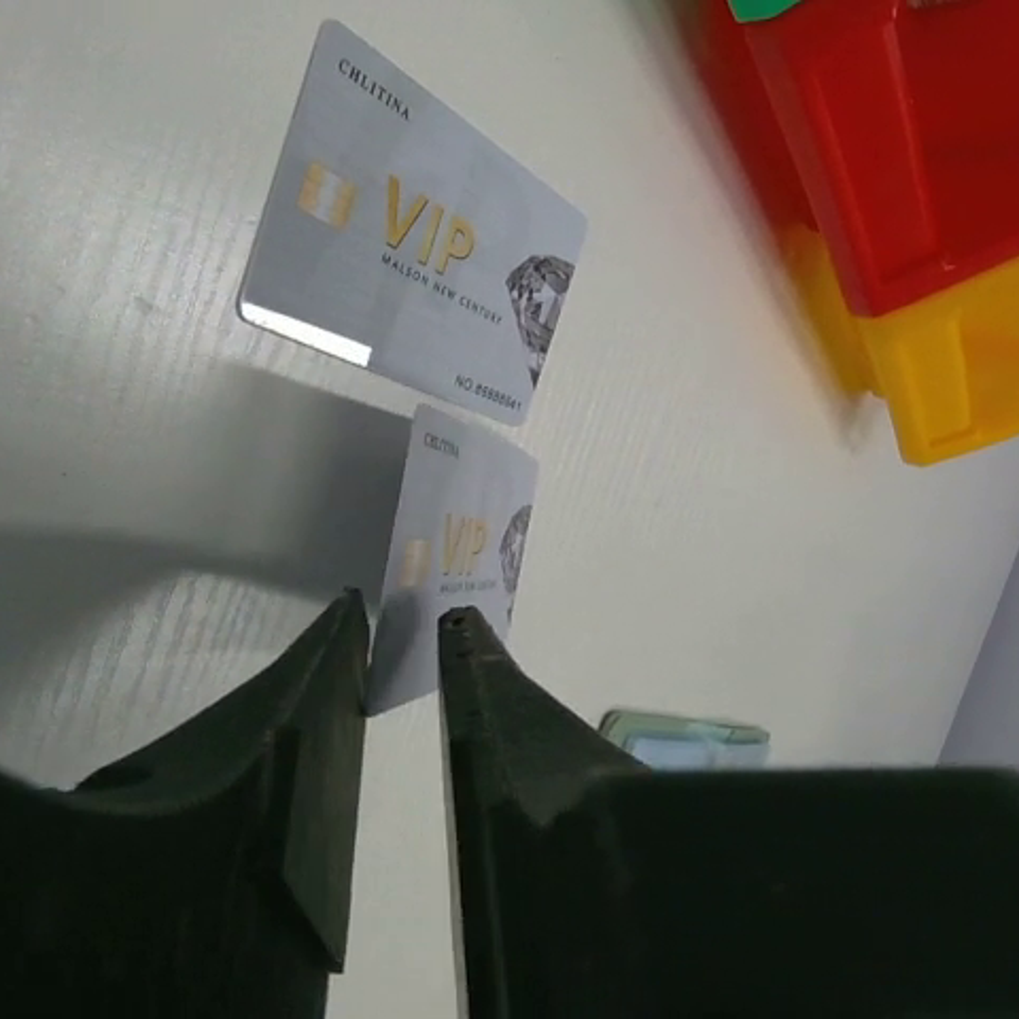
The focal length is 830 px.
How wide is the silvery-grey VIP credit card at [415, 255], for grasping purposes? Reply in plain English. That'd be about 5.3 centimetres.
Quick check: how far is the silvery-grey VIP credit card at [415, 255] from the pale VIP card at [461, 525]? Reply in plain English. Best guess: 5.6 centimetres.
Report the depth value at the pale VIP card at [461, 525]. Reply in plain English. 17.3 centimetres, roughly.
